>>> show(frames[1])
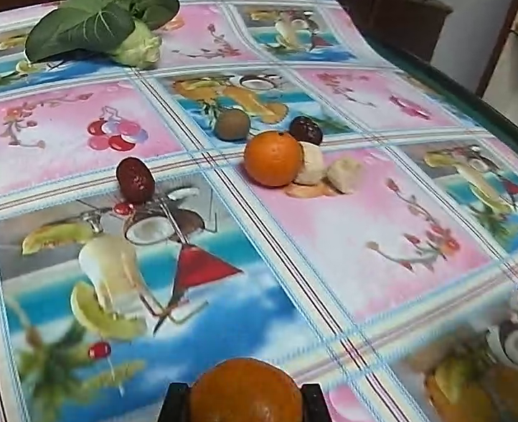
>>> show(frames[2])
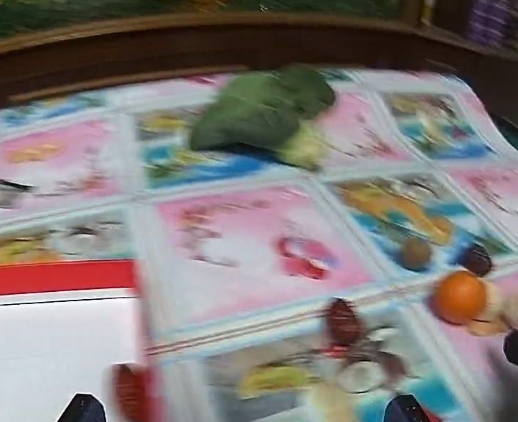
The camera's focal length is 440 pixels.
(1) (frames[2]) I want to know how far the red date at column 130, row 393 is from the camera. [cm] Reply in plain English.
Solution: The camera is 17.3 cm from the red date at column 130, row 393.
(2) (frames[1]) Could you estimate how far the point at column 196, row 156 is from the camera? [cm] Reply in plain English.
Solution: Estimated at 26.0 cm.
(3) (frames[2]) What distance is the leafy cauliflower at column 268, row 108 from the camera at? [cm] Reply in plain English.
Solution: It's roughly 36.4 cm from the lens.
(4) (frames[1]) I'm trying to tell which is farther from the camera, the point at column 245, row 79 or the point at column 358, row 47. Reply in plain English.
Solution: The point at column 358, row 47, it's more distant.
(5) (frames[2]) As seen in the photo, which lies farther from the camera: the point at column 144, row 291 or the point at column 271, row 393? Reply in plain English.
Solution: The point at column 144, row 291 is deeper.
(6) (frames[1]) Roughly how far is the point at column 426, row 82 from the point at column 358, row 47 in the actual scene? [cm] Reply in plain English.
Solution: Approximately 9.6 cm.
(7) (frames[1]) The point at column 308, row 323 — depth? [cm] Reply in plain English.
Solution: 18.1 cm.
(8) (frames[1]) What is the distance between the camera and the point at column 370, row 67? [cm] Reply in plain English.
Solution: Roughly 47.7 cm from the viewpoint.
